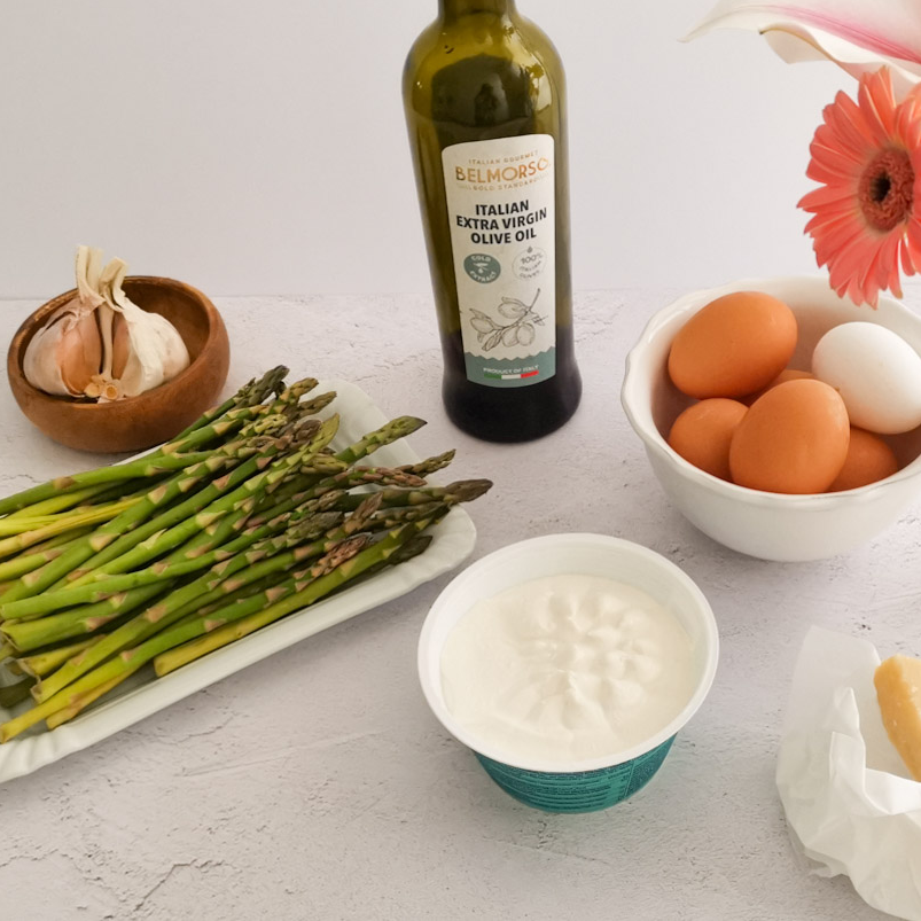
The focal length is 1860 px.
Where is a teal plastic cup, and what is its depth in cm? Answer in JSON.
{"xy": [556, 562], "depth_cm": 77.2}
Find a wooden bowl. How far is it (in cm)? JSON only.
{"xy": [149, 405], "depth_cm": 88.5}
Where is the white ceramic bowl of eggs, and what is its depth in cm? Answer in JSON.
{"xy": [855, 380], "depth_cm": 79.8}
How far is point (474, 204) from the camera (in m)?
0.814
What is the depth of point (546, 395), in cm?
90.5
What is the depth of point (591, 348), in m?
0.986
